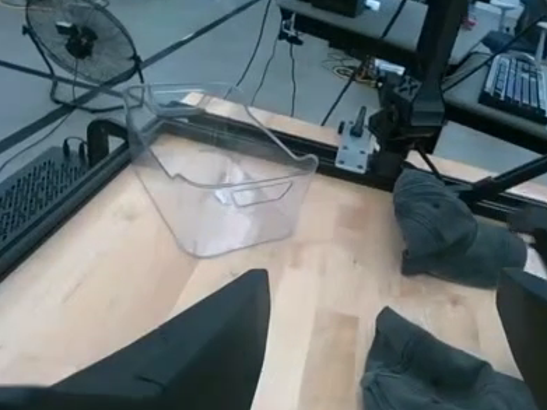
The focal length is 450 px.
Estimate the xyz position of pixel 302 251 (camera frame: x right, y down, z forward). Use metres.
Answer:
(0.038, 0.058, 0.571)

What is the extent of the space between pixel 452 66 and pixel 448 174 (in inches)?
18.04

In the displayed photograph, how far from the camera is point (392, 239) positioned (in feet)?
2.023

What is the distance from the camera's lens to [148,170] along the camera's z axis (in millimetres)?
638

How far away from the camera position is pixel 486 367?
38.2 centimetres

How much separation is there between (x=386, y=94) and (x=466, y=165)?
276mm

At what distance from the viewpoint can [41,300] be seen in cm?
45.8

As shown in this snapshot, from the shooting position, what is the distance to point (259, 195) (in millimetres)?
526

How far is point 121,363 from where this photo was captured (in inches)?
2.66

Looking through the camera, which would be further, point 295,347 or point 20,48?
point 20,48

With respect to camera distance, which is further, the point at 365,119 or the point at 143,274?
the point at 365,119

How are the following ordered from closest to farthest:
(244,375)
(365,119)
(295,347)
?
(244,375), (295,347), (365,119)

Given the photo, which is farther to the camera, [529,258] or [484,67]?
[484,67]

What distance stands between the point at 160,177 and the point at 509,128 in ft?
2.489

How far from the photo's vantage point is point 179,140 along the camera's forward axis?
75.1 cm

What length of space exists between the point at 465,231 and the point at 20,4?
432.3 centimetres

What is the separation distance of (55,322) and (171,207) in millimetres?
187

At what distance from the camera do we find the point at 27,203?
39.26 inches

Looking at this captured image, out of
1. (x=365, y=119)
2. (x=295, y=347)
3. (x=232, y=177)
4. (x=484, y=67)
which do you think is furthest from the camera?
(x=484, y=67)

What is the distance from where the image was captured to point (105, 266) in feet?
1.653

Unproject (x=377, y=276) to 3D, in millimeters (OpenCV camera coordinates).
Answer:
(129, 88, 549)

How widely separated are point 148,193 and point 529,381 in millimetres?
578

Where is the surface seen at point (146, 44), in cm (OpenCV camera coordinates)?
(-95.4, -122.7, 360.4)
